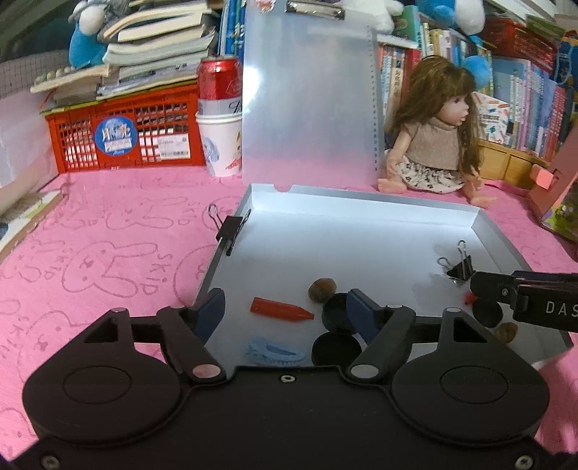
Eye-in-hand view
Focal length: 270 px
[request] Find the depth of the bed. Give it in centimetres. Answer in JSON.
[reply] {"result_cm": null}
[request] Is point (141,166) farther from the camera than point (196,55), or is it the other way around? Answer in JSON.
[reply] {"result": "point (141,166)"}
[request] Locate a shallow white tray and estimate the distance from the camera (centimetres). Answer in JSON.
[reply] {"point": [360, 197], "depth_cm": 30}
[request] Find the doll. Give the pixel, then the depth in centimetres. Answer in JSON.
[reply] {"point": [429, 145], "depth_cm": 38}
